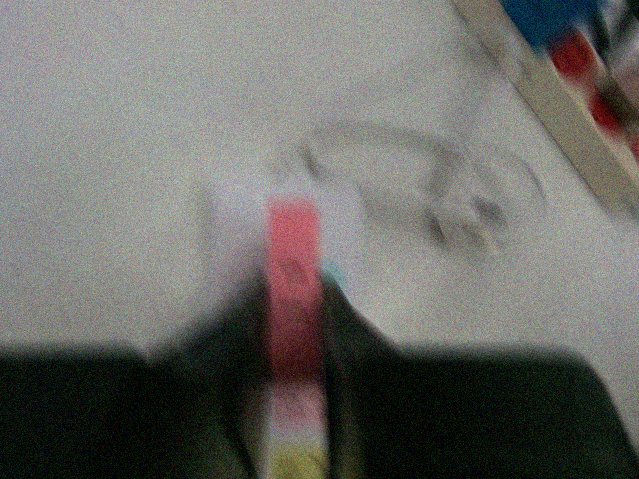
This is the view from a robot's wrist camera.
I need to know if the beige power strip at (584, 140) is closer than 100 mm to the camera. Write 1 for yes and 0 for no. 0
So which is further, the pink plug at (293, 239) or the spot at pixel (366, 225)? the spot at pixel (366, 225)
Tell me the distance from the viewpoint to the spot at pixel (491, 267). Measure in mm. 257 mm
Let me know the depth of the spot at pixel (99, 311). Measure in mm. 194 mm
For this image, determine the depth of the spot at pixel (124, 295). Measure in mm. 198 mm
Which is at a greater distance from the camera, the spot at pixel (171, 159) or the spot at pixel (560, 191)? the spot at pixel (560, 191)
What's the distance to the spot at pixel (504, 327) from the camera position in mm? 253 mm
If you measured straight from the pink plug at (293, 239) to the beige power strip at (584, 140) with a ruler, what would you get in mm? 254 mm
